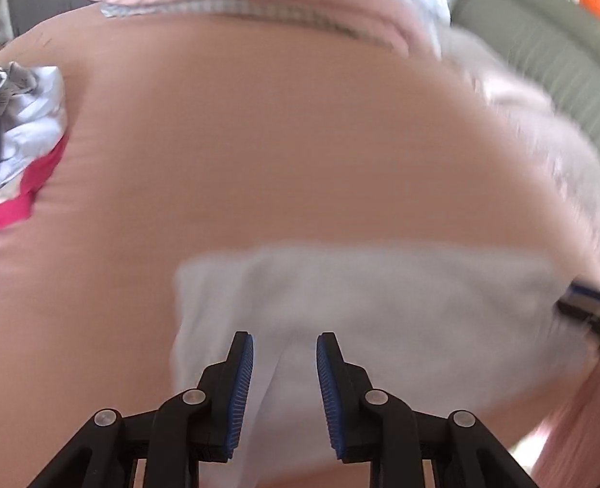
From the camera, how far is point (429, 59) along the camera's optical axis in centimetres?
61.7

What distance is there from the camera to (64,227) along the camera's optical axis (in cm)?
18.0

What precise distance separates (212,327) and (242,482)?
97 mm

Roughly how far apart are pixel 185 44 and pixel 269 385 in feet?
1.631

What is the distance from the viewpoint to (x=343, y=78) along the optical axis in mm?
393

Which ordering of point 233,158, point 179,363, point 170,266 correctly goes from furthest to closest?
point 233,158, point 170,266, point 179,363

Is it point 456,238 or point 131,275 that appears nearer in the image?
point 131,275

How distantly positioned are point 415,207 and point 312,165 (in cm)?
10.6

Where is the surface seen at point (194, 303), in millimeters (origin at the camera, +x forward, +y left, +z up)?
(177, 66, -37)

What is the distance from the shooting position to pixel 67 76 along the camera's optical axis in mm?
295

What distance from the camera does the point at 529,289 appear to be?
0.257 m

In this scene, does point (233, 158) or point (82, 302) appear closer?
point (82, 302)

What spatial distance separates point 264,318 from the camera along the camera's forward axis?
18.2cm

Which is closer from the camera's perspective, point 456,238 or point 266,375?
point 266,375

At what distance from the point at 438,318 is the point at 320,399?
0.114m

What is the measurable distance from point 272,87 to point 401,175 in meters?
0.190

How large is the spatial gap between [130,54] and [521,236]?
618 millimetres

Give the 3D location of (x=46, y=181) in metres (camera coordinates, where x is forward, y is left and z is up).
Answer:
(0.197, 0.234, 0.063)

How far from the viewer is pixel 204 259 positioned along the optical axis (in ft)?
0.639

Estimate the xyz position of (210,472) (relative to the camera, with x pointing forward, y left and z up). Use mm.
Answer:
(124, 49, -127)

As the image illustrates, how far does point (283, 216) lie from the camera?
228 millimetres

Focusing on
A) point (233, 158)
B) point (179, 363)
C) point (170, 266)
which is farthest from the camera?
point (233, 158)

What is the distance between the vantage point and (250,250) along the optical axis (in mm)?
206
